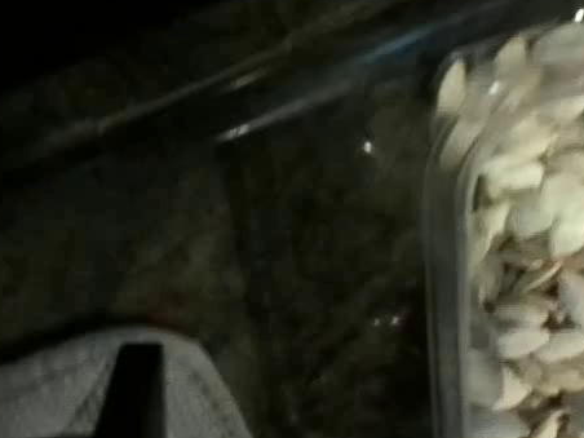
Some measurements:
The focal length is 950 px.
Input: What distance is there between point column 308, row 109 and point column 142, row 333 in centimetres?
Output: 8.7 centimeters
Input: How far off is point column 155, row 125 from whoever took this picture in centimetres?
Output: 27.7 centimeters
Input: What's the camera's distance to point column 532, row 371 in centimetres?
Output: 31.0 centimeters
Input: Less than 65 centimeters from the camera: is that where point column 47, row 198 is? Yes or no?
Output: yes
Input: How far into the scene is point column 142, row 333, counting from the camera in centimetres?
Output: 29.5 centimeters
